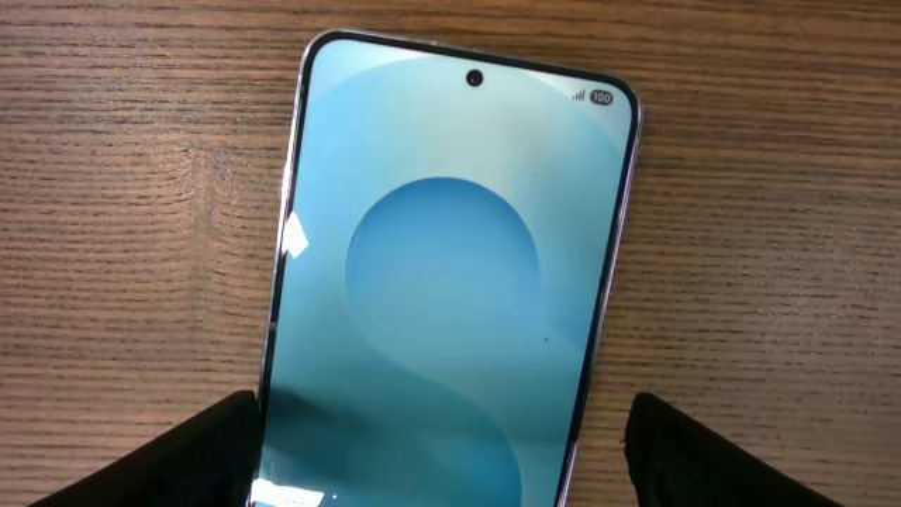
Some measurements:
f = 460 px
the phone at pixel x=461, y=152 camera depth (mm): 94
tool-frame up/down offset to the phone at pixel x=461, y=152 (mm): up 50
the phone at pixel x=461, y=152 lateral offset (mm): right 3
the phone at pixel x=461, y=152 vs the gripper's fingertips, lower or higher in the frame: higher
